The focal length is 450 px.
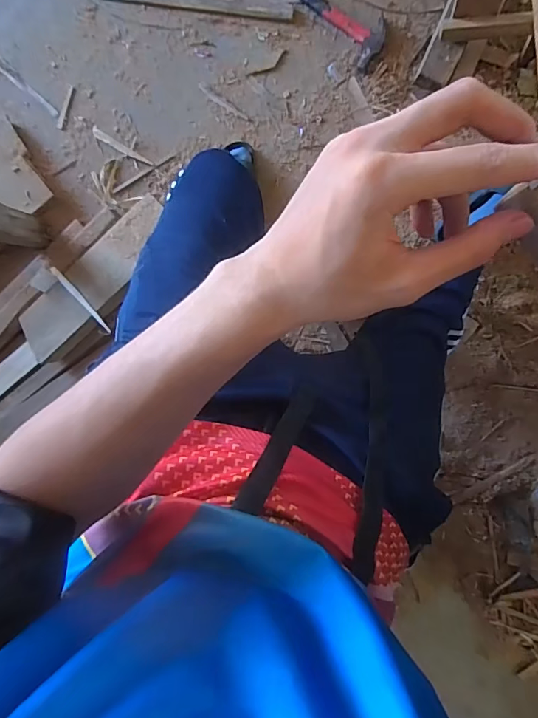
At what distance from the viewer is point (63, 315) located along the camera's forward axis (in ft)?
3.716

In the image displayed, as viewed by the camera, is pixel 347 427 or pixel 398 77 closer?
pixel 347 427

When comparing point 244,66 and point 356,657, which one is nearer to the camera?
point 356,657

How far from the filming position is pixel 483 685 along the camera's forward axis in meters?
1.163

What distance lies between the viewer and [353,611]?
0.958 ft

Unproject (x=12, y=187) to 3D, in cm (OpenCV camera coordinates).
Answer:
(-63.0, -42.3, 114.7)

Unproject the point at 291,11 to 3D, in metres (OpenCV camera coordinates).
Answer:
(0.057, -0.853, 1.101)

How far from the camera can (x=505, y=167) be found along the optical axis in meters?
0.173

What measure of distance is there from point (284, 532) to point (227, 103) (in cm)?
110.5

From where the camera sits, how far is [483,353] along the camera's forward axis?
1086 millimetres

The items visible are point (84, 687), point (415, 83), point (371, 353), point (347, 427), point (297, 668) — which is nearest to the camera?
point (84, 687)

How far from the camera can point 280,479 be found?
0.417 metres

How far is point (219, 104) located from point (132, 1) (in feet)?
1.113

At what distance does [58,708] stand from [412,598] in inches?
47.80

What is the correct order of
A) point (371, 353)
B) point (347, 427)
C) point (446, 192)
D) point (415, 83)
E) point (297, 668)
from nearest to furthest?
point (446, 192)
point (297, 668)
point (347, 427)
point (371, 353)
point (415, 83)

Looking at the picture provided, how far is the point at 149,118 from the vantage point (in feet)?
3.791

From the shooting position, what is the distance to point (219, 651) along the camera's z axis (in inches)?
9.83

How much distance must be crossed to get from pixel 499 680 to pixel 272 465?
1.211 meters

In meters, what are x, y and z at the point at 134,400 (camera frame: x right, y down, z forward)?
(-0.077, 0.024, 0.263)

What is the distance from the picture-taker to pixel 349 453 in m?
0.466

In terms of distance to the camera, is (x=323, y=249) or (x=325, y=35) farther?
(x=325, y=35)

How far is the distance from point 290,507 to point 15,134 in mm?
1238

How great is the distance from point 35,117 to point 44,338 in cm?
56.7
